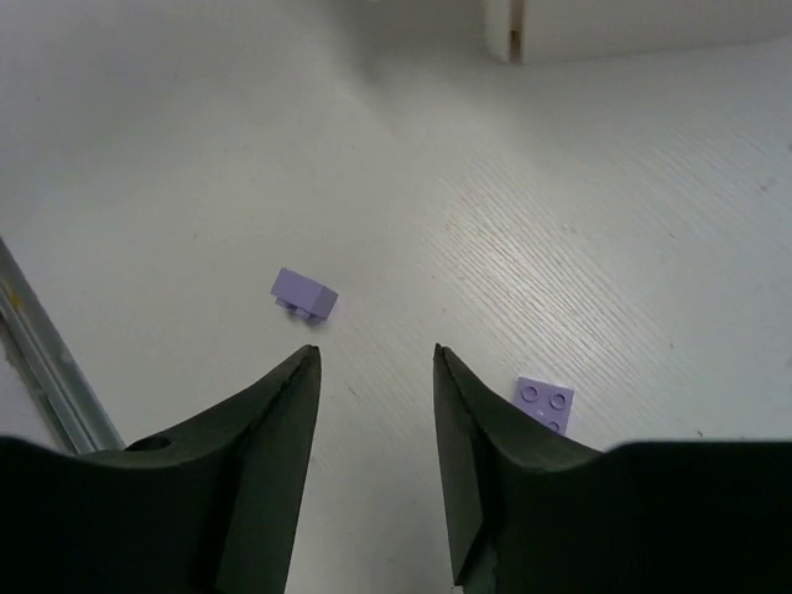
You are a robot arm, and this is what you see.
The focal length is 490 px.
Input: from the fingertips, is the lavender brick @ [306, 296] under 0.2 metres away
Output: yes
